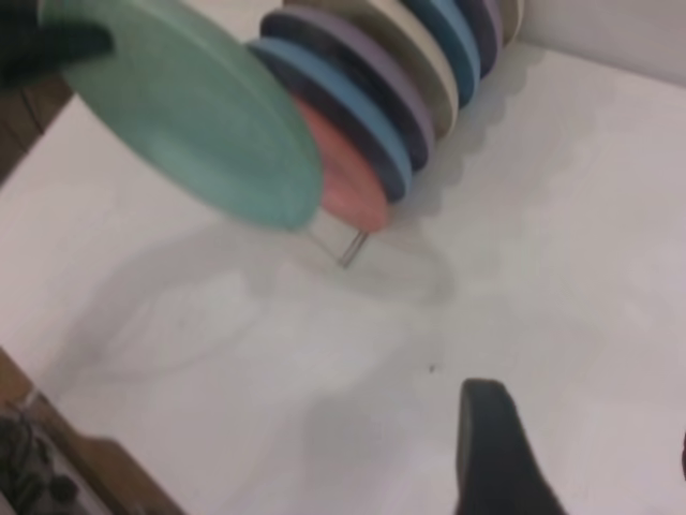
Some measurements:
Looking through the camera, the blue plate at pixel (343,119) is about 49 cm away.
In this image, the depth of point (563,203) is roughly 59 cm.
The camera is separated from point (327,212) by 69 cm.
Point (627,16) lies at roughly 57 cm from the camera.
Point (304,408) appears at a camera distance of 61 cm.
